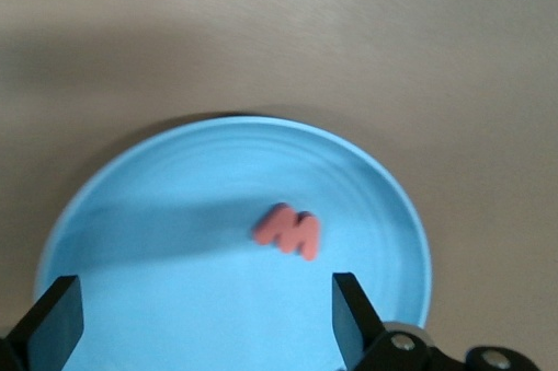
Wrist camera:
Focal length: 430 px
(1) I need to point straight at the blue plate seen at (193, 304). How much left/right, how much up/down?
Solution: Shift 1.2 cm left and 4.6 cm down.
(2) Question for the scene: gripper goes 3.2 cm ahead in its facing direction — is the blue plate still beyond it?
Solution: yes
